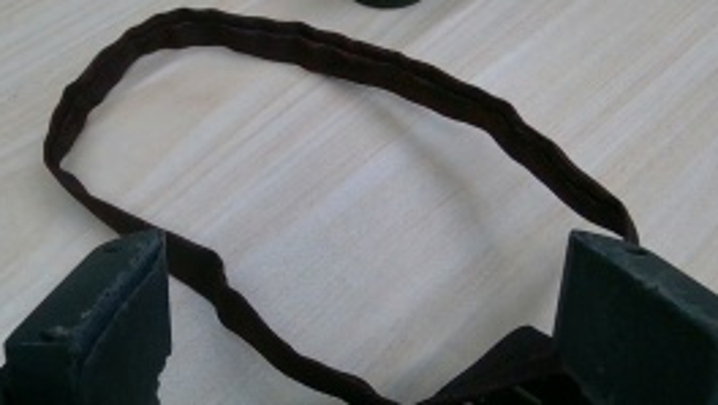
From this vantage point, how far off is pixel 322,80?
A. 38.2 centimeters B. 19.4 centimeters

B

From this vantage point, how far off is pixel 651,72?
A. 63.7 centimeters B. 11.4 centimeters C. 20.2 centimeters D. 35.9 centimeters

C

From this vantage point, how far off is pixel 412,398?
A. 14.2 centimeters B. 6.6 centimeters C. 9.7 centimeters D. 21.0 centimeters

A

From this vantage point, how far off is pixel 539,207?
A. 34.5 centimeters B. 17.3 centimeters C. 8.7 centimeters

B

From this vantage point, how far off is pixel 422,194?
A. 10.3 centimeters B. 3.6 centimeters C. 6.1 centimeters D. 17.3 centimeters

D

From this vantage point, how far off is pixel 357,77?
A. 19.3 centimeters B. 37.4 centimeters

A

